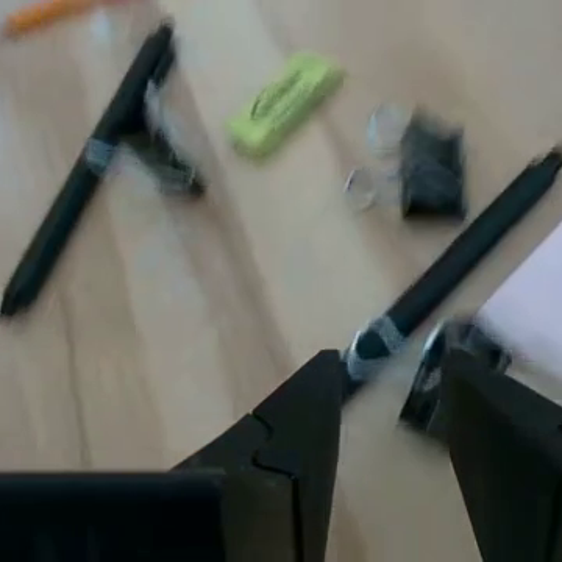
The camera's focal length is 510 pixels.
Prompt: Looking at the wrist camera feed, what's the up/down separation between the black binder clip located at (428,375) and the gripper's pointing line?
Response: Down by 0.019 m

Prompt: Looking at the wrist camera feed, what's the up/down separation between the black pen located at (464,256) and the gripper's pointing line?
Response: Up by 0.009 m

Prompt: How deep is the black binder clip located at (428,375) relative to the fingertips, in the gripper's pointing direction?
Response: 0.030 m

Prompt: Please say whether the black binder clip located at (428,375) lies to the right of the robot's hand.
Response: Yes

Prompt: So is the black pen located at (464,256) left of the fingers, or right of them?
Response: Right

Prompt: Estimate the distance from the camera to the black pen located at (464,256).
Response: 0.154 m

